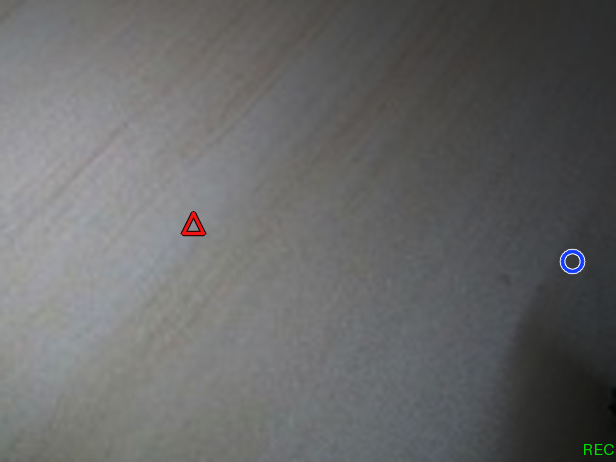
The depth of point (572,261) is 4 in.
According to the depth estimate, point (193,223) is 4 in from the camera.
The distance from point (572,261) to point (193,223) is 2 in.
